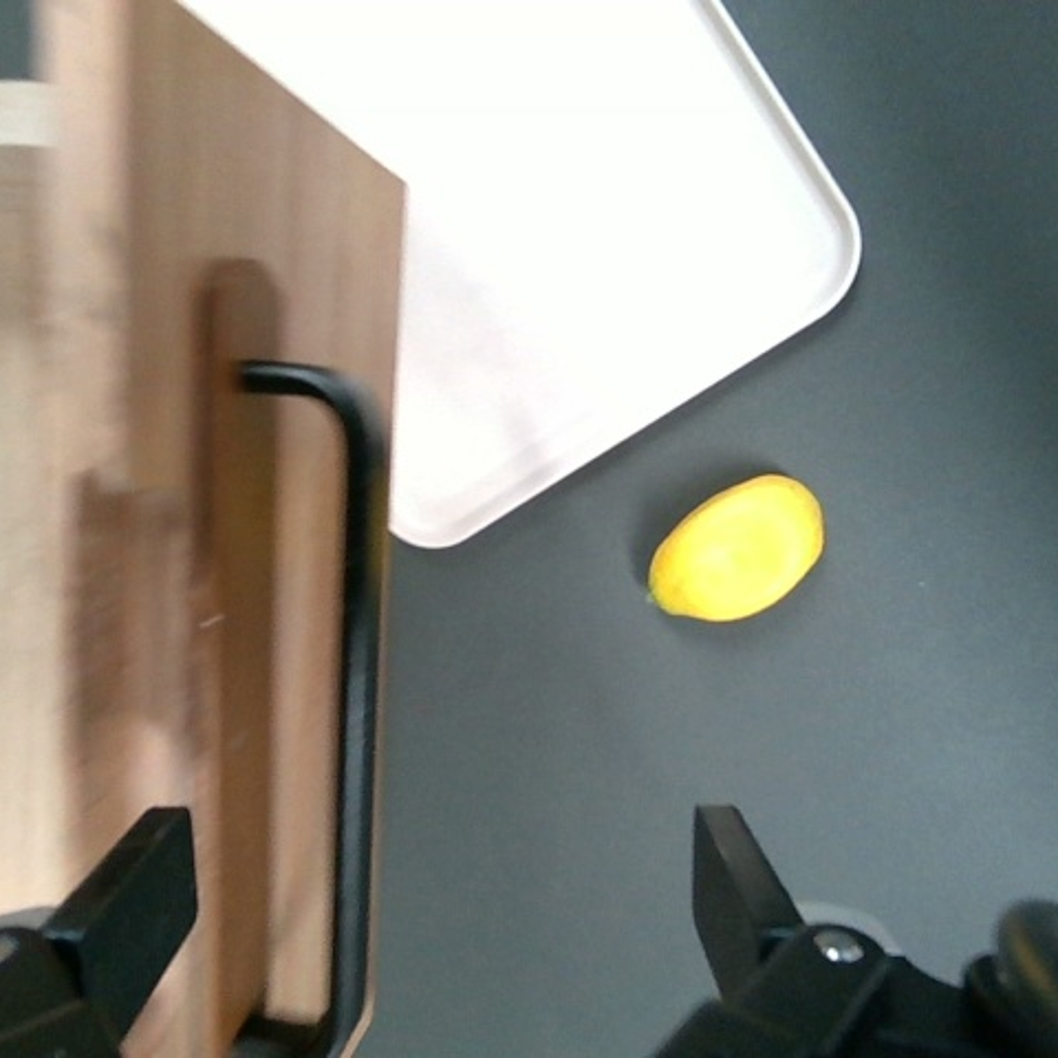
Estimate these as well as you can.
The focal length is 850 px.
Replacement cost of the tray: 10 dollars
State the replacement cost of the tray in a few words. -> 10 dollars
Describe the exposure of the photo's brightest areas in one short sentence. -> The brightest areas are overexposed and have lost detail.
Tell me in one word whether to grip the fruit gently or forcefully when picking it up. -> Gently
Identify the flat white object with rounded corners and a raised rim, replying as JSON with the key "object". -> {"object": "tray"}
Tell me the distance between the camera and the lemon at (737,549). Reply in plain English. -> Somewhere near 38.2 cm.
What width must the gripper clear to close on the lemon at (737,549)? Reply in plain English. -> My estimate is 5.6 cm.
